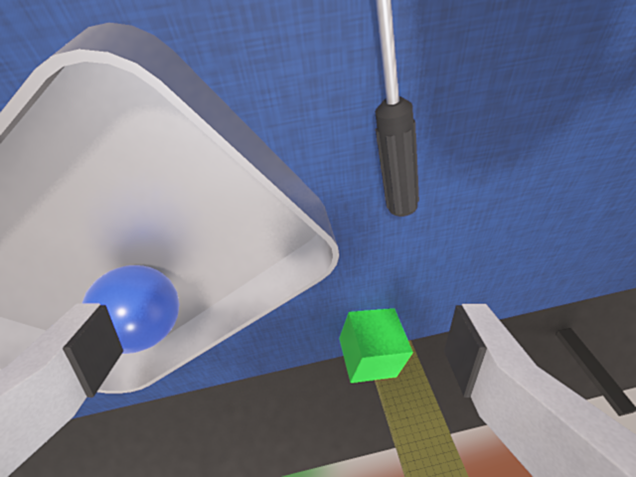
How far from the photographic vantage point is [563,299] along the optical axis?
0.936 ft

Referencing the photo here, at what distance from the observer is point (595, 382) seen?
2.11 m

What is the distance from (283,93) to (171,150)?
0.05 meters

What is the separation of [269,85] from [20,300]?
6.40 inches

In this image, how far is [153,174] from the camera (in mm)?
132

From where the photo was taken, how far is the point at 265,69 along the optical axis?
11.6cm

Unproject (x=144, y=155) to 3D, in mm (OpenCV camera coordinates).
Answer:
(-66, -32, 126)

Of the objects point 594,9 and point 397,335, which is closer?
point 594,9

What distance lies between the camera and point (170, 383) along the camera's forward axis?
0.26m

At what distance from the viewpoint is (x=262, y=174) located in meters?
0.11

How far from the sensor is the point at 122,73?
106mm

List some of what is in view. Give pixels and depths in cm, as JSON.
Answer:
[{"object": "cube", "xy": [374, 345], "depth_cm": 21.8}, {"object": "tray", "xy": [145, 201], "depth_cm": 14.0}, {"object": "screwdriver", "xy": [396, 128], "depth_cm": 12.6}, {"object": "ball", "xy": [136, 304], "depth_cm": 13.9}]

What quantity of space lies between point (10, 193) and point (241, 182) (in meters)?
0.09

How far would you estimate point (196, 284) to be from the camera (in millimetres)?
181

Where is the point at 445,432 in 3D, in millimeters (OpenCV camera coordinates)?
(569, 866, 1484)

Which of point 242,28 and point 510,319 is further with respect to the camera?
point 510,319

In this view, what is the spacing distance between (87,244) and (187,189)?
0.06m

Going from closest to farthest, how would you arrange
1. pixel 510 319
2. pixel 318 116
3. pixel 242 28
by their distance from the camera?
pixel 242 28 < pixel 318 116 < pixel 510 319
